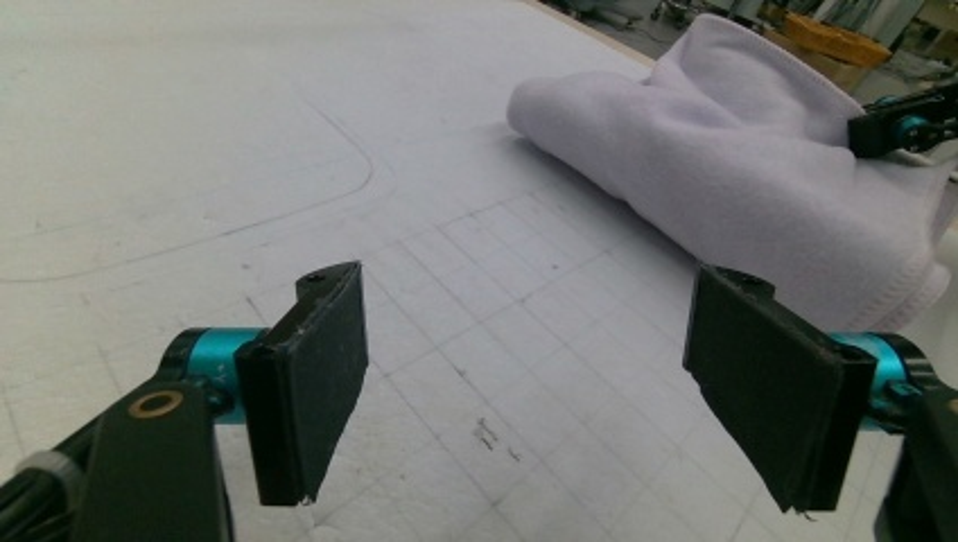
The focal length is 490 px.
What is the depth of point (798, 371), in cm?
7.1
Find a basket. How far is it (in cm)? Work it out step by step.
Position in the image: (839, 44)
Endpoints: (785, 26), (884, 59)
Apparent span = sqrt((884 - 785)**2 + (59 - 26)**2) = 104 px
Physical span ~ 45.3 cm
Depth = focal length * physical span / apparent span = 490 * 45.3 / 104 = 213.4 cm
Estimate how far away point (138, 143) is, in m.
0.195
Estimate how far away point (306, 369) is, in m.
0.071
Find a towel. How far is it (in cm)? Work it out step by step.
Position in the image: (710, 141)
Endpoints: (618, 75), (944, 286)
Apparent span = sqrt((944 - 618)**2 + (286 - 75)**2) = 388 px
Physical span ~ 16.2 cm
Depth = focal length * physical span / apparent span = 490 * 16.2 / 388 = 20.5 cm
